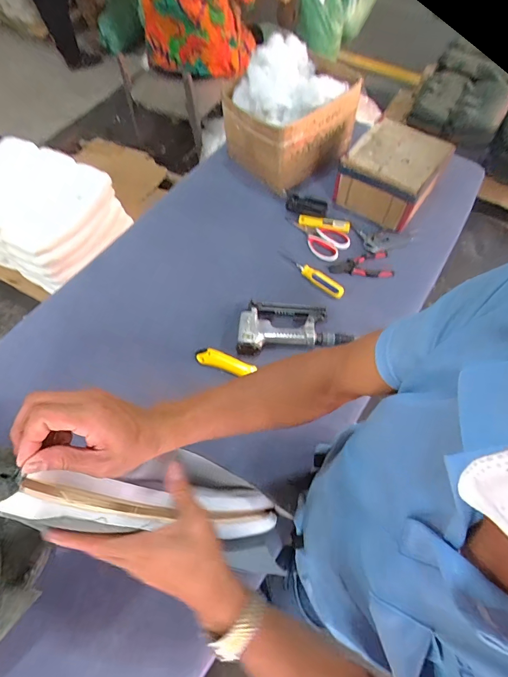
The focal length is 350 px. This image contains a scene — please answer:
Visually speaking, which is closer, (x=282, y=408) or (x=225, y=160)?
(x=282, y=408)

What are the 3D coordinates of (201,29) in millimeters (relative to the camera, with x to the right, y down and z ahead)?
(-246, -1453, 1660)

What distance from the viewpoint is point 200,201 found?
3.048ft

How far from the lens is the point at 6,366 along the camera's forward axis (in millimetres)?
771

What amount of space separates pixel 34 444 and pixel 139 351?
1.881ft

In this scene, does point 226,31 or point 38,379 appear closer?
point 38,379

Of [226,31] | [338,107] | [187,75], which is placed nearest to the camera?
[338,107]

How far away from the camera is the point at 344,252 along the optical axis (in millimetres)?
887

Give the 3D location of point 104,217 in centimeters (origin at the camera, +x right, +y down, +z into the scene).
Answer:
(-64.1, -51.8, 151.1)

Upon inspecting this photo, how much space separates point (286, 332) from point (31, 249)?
3.911 ft

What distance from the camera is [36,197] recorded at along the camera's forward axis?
1446mm

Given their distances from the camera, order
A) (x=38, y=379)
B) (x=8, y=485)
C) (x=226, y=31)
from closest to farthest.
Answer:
(x=8, y=485) < (x=38, y=379) < (x=226, y=31)

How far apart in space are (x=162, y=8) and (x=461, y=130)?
59.68 inches

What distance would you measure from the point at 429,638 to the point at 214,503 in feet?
0.906

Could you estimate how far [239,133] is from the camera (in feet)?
3.130

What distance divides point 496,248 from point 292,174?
1.230 metres

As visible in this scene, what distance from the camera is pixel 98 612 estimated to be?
0.599 m

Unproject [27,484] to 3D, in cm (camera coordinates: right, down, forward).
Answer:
(-19.4, 12.5, 30.1)

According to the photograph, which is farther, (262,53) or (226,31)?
(226,31)

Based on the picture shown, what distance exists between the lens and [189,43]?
1779 mm

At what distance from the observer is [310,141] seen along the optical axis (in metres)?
0.873

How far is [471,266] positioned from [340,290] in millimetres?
1192

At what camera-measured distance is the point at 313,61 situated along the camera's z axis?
0.952m
